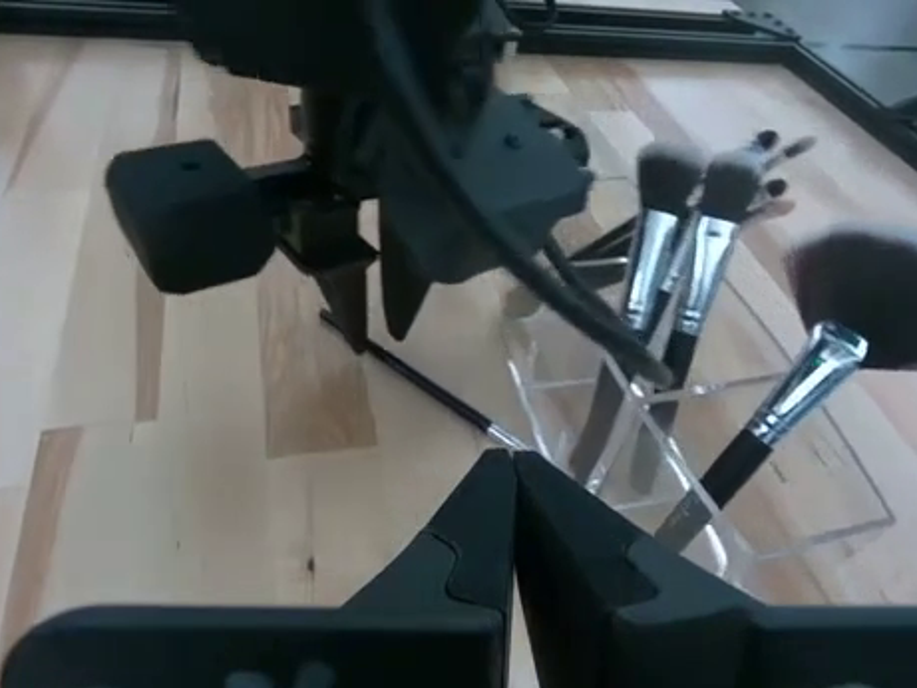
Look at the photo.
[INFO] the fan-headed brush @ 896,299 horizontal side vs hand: right
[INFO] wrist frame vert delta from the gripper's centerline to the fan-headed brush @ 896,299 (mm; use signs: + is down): -5
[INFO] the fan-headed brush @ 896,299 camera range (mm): 193
